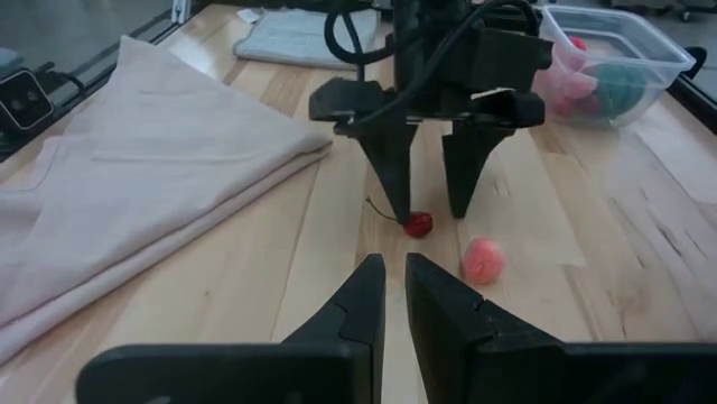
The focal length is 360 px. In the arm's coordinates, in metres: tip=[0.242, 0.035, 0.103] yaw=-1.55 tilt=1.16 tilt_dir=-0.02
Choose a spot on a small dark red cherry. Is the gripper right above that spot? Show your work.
Small dark red cherry: pixel (418, 225)
Going straight down, the gripper lands at: (359, 402)
Gap right in the picture ≈ 0.044 m
Gap up in the picture ≈ 0.120 m
Picture right, in the arm's axes = (cos(yaw), sin(yaw)) = (cos(-1.55), sin(-1.55)) = (0.021, -1.000)
Picture up, in the arm's axes = (-sin(yaw), cos(yaw)) = (1.000, 0.021)
Move = gap right * picture right + gap up * picture up = 0.044 * (0.021, -1.000) + 0.120 * (1.000, 0.021) = (0.121, -0.041) m
New position = tip + move = (0.242, 0.035) + (0.121, -0.041) = (0.363, -0.006) m
Distance to move = sqrt(0.121^2 + (-0.041)^2) = 0.128 m
Lined up (within 0.02 m)? 0.128 >= 0.02, so no
